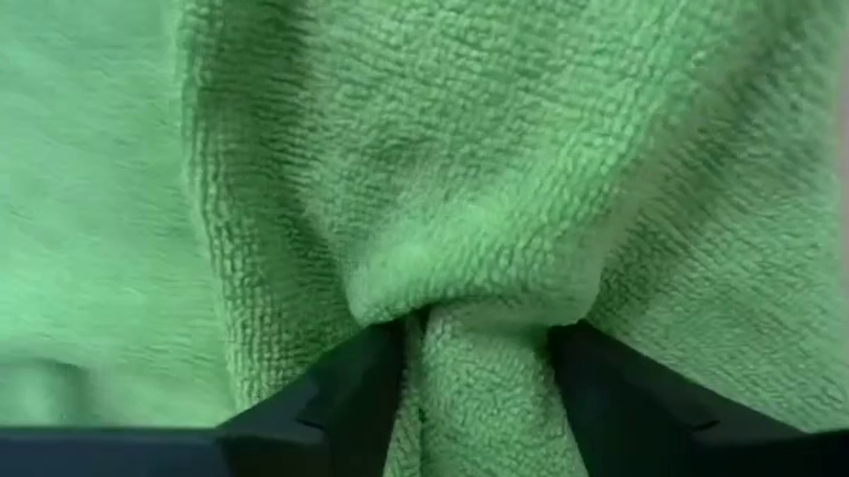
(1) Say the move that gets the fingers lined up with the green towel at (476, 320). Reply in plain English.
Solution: 3 millimetres left and 9 millimetres up in the tool frame.
